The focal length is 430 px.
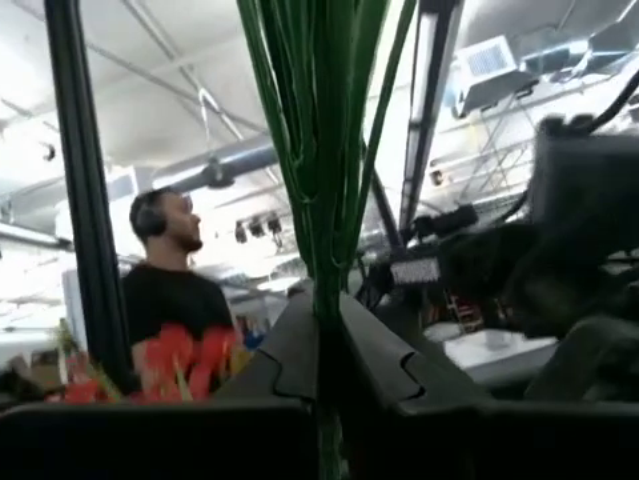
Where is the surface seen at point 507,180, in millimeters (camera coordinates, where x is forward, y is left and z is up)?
(4541, -1900, 602)

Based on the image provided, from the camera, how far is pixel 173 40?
2656 millimetres

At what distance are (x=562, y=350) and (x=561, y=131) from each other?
150 mm

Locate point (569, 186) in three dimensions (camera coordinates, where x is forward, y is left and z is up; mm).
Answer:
(268, -147, 32)

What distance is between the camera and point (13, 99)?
2667 millimetres

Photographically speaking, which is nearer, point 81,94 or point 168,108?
point 81,94

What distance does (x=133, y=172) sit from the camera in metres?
3.608

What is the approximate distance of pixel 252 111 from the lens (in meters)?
3.552

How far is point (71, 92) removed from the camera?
19.90 inches

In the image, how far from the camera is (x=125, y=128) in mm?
3200

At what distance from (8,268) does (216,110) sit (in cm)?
242.2

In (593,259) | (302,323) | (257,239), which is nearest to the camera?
(302,323)

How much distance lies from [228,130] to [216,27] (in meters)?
1.118

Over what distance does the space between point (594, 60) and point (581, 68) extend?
0.420 ft

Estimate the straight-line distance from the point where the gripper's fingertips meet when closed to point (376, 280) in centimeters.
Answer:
44.2

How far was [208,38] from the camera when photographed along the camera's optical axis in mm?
2726

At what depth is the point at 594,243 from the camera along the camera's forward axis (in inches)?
10.55

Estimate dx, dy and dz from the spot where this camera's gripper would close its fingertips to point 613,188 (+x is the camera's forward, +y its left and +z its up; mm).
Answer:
(146, -164, 48)

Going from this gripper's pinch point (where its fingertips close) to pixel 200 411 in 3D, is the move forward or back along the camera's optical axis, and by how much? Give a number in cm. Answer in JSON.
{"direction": "back", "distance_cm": 7.6}

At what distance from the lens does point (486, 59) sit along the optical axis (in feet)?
11.362

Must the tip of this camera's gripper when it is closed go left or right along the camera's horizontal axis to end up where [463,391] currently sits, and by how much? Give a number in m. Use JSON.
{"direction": "right", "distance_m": 0.019}

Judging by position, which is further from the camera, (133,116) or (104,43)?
(133,116)

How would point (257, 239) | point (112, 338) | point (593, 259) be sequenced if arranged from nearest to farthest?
point (593, 259), point (112, 338), point (257, 239)

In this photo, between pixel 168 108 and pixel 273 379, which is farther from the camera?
pixel 168 108

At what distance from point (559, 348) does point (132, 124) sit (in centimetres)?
350.5

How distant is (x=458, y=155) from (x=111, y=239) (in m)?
4.477

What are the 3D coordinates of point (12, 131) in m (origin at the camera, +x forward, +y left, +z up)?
(2.899, 2.212, 0.783)
